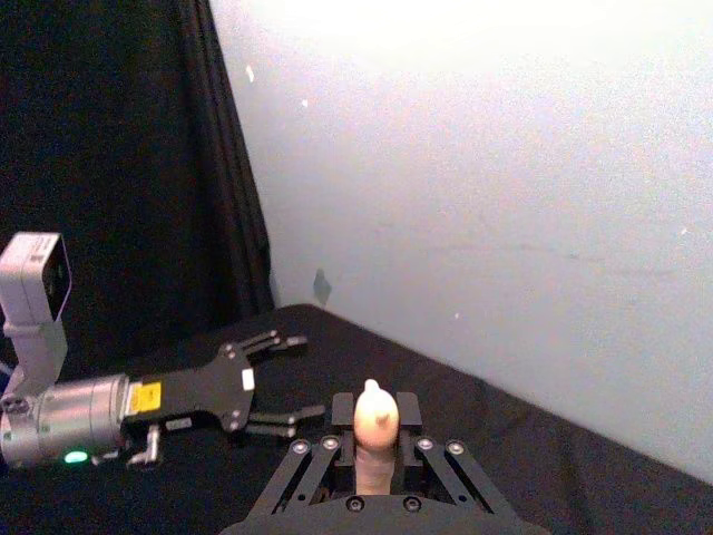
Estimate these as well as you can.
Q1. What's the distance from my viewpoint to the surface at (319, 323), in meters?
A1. approximately 0.77 meters

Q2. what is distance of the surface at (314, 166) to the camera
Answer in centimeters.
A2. approximately 73 centimeters

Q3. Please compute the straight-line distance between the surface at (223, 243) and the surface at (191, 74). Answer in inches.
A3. approximately 14 inches

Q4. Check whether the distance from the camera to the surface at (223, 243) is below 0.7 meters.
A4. no

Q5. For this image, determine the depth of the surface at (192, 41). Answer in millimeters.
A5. approximately 866 millimeters

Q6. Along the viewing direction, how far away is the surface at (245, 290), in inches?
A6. approximately 38 inches

